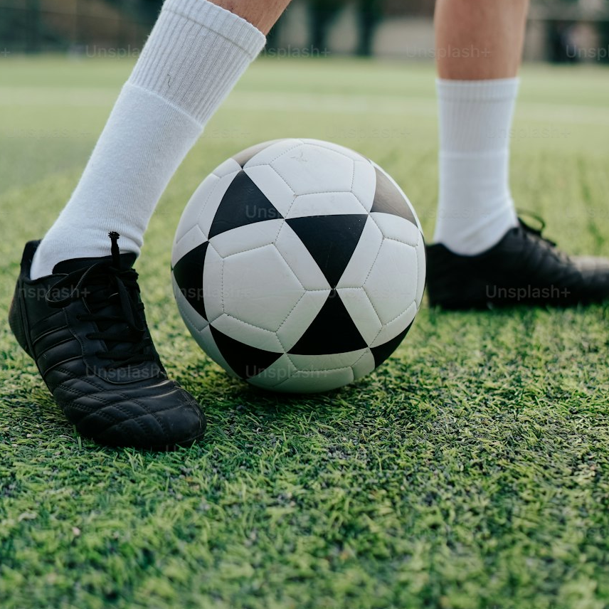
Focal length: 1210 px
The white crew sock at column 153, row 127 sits 1.02 m from the camera.
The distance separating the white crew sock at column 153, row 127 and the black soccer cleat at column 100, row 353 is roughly 0.19 m.
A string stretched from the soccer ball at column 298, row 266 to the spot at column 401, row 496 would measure 0.24 m.
